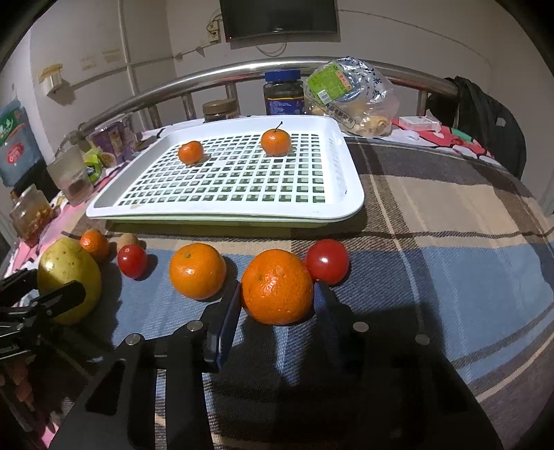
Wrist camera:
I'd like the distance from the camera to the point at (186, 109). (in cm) Its depth is about 52.7 centimetres.
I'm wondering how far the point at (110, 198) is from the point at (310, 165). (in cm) Roughly 27.1 centimetres in a straight line.
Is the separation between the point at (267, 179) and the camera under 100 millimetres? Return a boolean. False
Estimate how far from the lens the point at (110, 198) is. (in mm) 227 millimetres or so.
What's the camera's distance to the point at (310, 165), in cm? Approximately 23.9 centimetres.
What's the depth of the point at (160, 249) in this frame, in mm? I'd say 182 millimetres.
